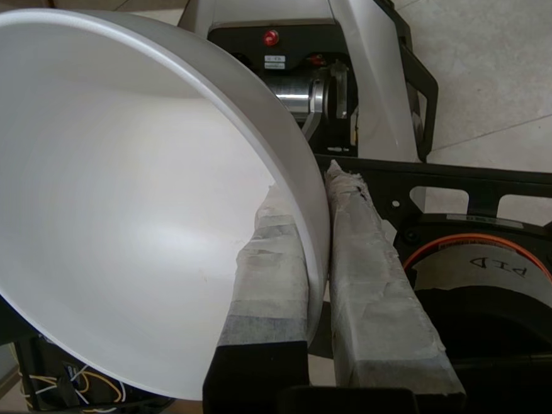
Find the depth of the point at column 426, row 29. Answer in inches. Just the number. 33.7
At what distance from the camera does the point at column 379, row 21 appear? Answer in inches. Just the number. 26.5
Please compare the point at column 549, row 150 and the point at column 309, row 4 and say which is nearer to the camera. point at column 309, row 4
